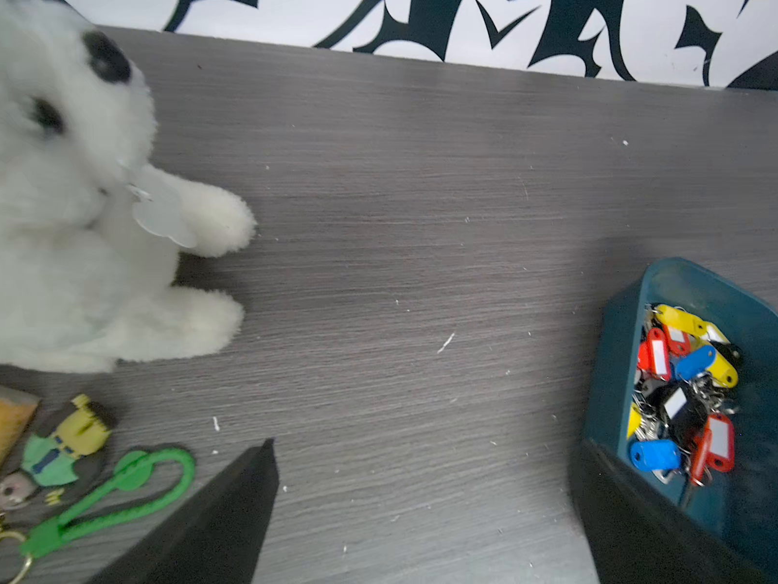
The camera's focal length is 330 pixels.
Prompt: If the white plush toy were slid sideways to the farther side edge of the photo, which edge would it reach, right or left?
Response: right

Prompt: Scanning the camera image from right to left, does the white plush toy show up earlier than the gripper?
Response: no

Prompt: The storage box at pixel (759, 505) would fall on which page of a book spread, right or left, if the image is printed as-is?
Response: right

